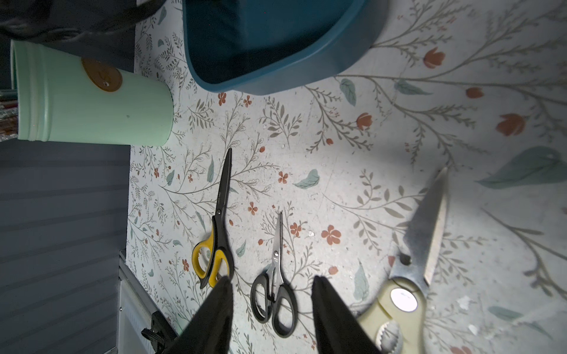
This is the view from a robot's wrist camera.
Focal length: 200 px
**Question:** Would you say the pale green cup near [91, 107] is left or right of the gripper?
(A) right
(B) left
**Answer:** B

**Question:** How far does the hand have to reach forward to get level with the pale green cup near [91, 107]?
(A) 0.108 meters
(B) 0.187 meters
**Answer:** B

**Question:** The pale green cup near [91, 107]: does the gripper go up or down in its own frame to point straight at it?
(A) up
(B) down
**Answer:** A

